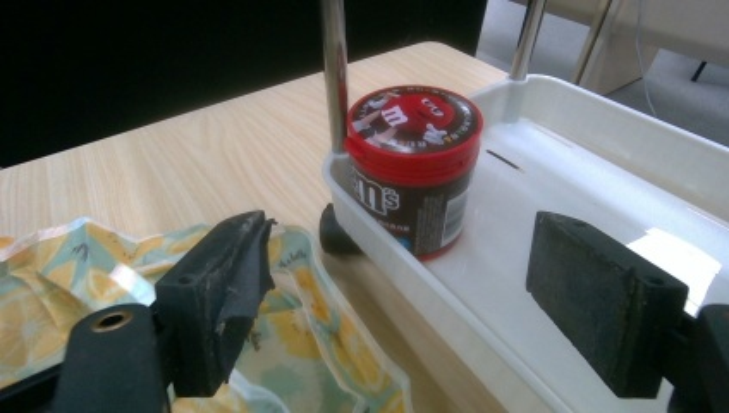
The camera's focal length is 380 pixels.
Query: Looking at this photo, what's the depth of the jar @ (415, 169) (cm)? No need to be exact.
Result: 16 cm
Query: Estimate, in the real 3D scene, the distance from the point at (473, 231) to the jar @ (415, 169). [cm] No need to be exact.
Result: 9 cm
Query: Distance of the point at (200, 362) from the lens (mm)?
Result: 64 mm
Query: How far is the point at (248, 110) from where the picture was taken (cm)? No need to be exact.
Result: 40 cm
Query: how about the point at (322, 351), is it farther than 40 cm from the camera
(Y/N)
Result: N
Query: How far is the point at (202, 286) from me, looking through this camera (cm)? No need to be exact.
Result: 6 cm
